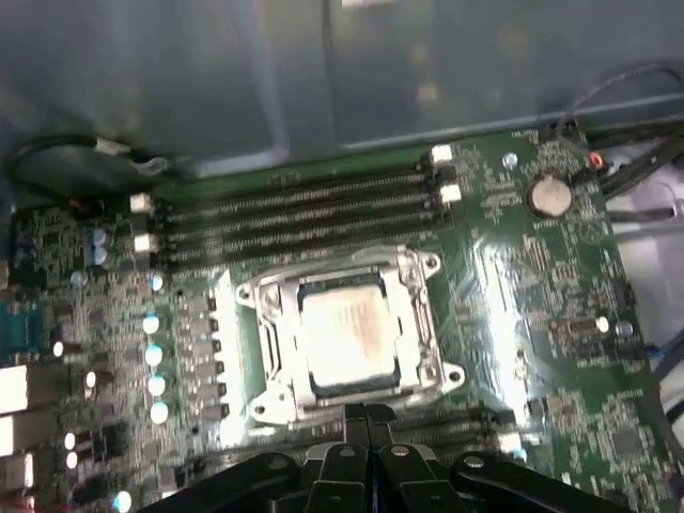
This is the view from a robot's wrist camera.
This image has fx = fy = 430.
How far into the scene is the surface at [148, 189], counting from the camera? 21.9 cm
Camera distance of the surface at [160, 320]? 20.4 cm
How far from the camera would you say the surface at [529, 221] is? 21.6 cm
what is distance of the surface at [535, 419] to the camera 20.0 cm
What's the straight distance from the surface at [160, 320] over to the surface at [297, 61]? 13.4 cm
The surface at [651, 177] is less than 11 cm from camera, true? no
